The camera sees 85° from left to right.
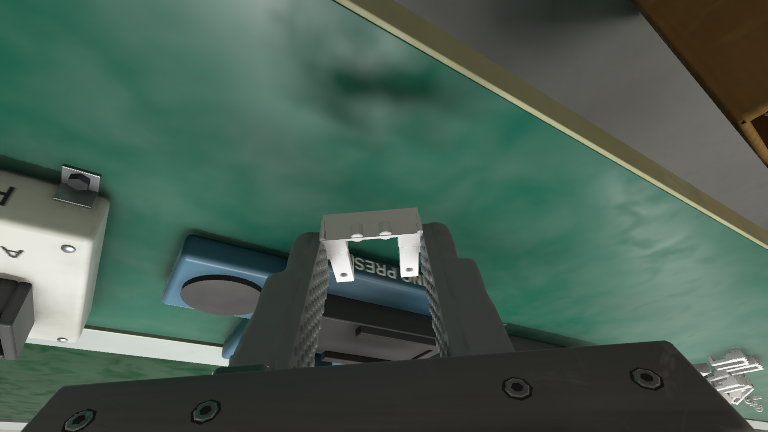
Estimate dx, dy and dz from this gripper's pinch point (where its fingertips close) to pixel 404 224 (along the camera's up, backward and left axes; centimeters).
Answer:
(1.0, 0.9, -1.2)

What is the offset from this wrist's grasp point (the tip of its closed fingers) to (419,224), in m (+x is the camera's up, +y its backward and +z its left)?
(0.010, 0.011, -0.017)

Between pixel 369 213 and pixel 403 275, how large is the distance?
1.37 inches

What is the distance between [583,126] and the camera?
0.211m

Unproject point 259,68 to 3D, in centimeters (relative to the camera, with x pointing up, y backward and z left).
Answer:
(5.7, -16.3, 4.8)

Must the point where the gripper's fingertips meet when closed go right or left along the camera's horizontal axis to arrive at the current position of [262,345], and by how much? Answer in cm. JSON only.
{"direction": "left", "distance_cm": 2.5}

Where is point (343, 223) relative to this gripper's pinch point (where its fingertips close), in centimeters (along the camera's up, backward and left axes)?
(1.1, 0.8, 1.1)

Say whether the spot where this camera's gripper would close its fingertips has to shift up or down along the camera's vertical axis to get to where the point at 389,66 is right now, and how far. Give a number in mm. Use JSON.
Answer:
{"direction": "up", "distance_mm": 72}

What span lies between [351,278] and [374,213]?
34 mm

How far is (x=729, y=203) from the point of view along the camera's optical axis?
1.549m

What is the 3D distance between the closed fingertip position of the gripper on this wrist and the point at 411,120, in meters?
0.063

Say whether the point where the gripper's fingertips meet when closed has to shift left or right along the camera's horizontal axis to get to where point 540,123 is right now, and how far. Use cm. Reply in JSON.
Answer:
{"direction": "right", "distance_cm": 7.6}

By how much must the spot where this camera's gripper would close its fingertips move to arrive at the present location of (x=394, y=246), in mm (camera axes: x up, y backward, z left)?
(-6, -108, -11)

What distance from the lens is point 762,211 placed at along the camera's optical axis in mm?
1603

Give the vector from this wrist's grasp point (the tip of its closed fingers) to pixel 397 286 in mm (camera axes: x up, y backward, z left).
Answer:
(-34, -115, -13)

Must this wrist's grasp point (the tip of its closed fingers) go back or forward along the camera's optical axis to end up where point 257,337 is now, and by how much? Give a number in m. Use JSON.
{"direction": "back", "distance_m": 0.060}

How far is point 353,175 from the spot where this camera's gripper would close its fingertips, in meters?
0.063

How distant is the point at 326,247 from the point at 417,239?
0.111ft

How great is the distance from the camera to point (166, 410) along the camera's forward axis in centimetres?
6.9

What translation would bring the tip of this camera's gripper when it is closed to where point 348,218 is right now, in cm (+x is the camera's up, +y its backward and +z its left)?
(1.2, 0.6, 0.9)
